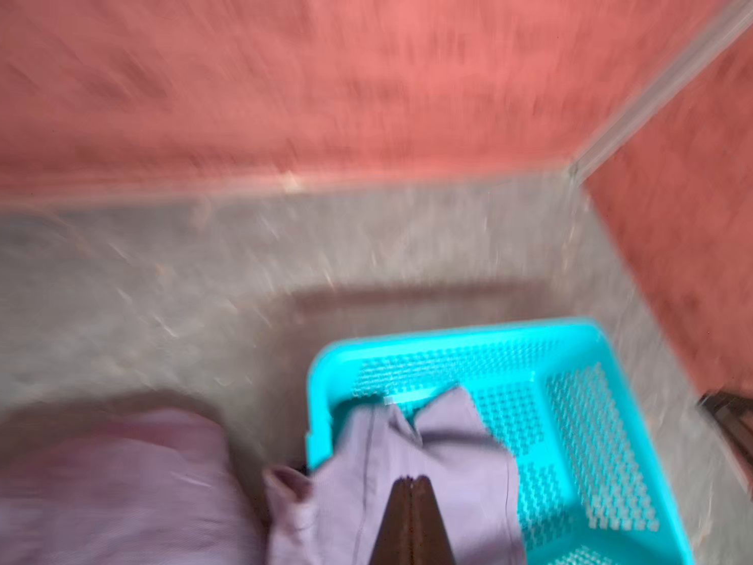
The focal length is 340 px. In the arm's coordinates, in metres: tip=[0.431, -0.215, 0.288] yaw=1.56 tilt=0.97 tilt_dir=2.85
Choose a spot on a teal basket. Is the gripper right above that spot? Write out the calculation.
Teal basket: at (609, 553)
Where the gripper would land: (321, 482)
Offset right in the image ~ 0.329 m
Offset up in the image ~ -0.070 m
Image right, in the arm's axes = (cos(yaw), sin(yaw)) = (cos(1.56), sin(1.56)) = (0.011, 1.000)
Image up, in the arm's axes = (-sin(yaw), cos(yaw)) = (-1.000, 0.011)
Move = offset right * image right + offset up * image up = 0.329 * (0.011, 1.000) + (-0.070) * (-1.000, 0.011) = (0.074, 0.328) m
New position = tip + move = (0.431, -0.215) + (0.074, 0.328) = (0.505, 0.113) m
Distance to move = sqrt(0.074**2 + 0.328**2) = 0.336 m
Lined up (within 0.02 m)? 0.336 >= 0.02, so no
